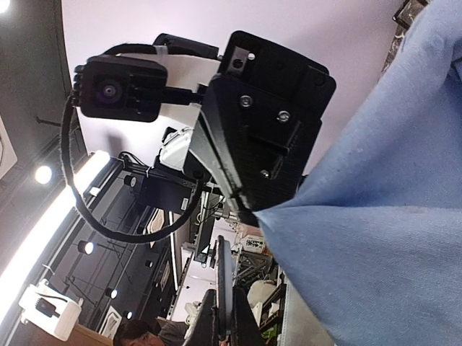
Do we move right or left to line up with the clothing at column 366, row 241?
Right for the clothing at column 366, row 241.
